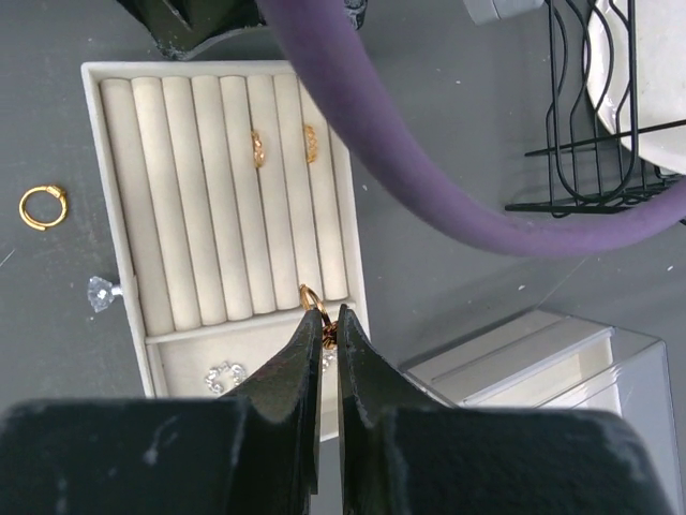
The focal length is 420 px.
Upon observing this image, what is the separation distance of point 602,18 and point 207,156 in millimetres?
320

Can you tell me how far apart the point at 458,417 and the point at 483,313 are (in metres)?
0.319

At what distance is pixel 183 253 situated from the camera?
0.803ft

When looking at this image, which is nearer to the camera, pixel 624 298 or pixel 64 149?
pixel 64 149

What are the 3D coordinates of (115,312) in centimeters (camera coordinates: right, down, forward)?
(-13.1, 3.0, 24.0)

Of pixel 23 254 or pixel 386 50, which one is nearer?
pixel 23 254

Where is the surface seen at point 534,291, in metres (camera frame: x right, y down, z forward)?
(0.160, 0.025, 0.350)

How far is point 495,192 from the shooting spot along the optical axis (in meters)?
0.325

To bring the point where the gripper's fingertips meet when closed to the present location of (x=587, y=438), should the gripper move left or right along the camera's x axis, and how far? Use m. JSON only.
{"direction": "right", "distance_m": 0.023}

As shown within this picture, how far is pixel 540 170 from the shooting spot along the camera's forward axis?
1.112ft

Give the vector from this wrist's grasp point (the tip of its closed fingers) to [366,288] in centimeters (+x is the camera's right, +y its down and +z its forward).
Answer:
(2.0, -0.1, 14.6)

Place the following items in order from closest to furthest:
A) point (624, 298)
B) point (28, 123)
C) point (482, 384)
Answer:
point (28, 123)
point (482, 384)
point (624, 298)

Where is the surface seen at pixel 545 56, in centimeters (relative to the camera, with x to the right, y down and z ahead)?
(16.0, -16.2, 32.9)

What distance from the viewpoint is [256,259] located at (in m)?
0.259

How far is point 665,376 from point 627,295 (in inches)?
6.02

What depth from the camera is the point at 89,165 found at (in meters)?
0.228

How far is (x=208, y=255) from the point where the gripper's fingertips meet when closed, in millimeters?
124

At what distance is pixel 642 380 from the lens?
0.882 feet

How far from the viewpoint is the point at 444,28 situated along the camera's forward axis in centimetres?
29.5

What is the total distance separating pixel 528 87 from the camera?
326mm

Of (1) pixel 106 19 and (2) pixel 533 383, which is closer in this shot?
(1) pixel 106 19

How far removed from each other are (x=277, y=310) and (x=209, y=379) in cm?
5.9

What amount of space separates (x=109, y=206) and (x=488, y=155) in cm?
26.0

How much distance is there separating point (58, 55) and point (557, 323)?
358mm

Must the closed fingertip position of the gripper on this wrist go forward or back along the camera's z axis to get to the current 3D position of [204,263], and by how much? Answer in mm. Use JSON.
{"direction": "forward", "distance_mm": 97}

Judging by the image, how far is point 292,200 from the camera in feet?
0.854

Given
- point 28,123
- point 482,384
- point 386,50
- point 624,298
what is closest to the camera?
point 28,123
